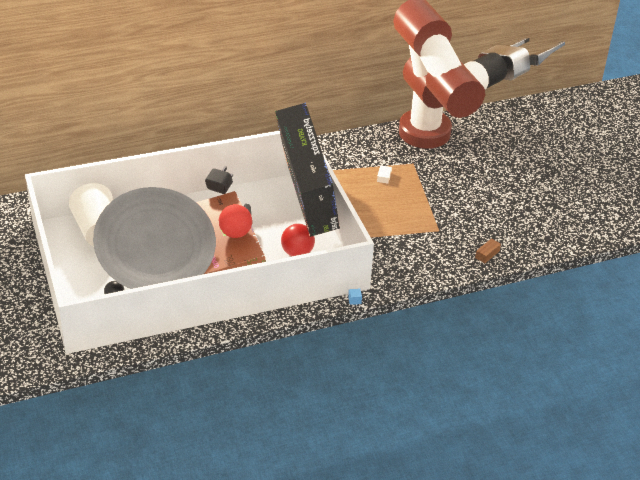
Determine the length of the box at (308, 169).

~0.26 metres

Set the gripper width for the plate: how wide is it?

~0.23 metres

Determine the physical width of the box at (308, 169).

~0.07 metres

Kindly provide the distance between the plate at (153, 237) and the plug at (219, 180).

~0.20 metres

